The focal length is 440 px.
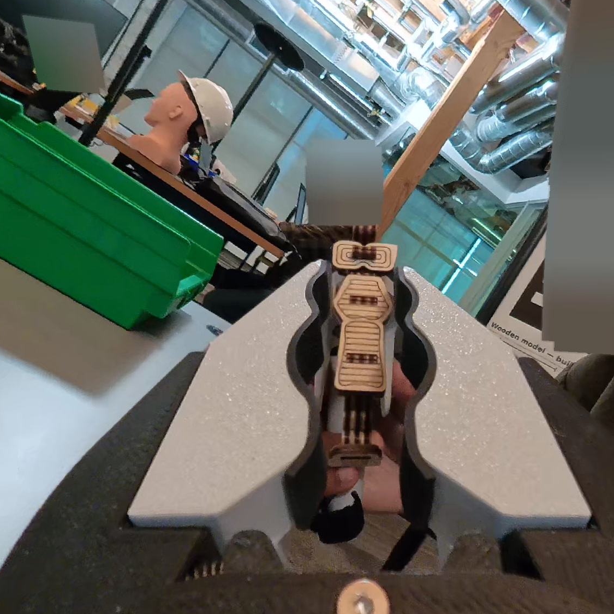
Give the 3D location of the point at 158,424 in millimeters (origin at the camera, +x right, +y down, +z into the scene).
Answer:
(-25, 21, 82)

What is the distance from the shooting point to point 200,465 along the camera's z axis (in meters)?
0.074

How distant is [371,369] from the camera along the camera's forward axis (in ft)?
0.417

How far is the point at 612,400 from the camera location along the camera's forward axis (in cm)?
27.4

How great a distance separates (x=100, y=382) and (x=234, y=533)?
0.967 feet

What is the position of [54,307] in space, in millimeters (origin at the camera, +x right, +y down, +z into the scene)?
(-200, 1, 394)

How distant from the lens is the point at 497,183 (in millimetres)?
4222

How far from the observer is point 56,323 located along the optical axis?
1.220ft

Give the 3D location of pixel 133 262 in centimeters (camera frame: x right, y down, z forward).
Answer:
(-14.8, -3.8, 41.8)

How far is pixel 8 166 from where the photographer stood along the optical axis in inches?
15.73

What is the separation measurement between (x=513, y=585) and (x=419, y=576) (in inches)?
0.44

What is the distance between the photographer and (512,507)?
60mm

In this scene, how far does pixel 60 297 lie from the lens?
1.375ft

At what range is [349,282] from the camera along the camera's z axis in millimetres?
143
